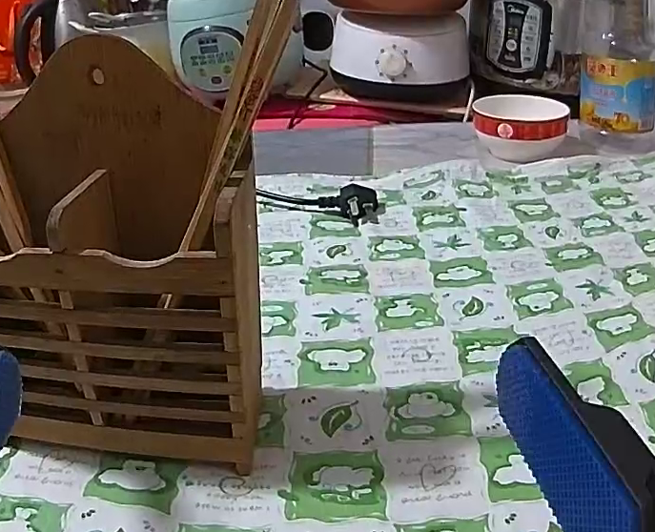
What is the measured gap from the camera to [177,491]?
0.256 metres

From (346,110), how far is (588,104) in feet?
1.218

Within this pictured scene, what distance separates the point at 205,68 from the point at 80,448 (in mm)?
694

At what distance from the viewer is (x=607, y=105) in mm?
646

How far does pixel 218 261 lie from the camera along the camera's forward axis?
0.218 metres

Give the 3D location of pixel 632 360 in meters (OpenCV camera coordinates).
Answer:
(0.185, 0.062, 0.319)

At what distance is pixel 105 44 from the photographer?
0.237 m

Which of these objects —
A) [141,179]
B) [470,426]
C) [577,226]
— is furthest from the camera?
[577,226]

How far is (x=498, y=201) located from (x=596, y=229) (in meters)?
0.099

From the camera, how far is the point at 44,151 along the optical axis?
25.7 centimetres

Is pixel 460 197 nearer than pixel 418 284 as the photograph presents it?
No

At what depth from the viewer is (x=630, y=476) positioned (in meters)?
0.074

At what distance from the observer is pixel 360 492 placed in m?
0.257

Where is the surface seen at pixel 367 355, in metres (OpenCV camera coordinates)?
(0.024, 0.053, 0.348)

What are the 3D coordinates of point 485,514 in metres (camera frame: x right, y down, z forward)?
(0.072, 0.111, 0.239)

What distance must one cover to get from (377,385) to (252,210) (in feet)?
0.419

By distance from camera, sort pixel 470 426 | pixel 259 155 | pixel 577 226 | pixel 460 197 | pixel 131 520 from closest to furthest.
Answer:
pixel 131 520 → pixel 470 426 → pixel 577 226 → pixel 460 197 → pixel 259 155

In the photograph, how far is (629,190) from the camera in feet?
1.774

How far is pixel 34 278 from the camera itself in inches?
8.76

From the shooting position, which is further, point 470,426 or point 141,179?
point 470,426

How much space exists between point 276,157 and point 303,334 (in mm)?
381

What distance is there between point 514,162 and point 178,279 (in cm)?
50.0
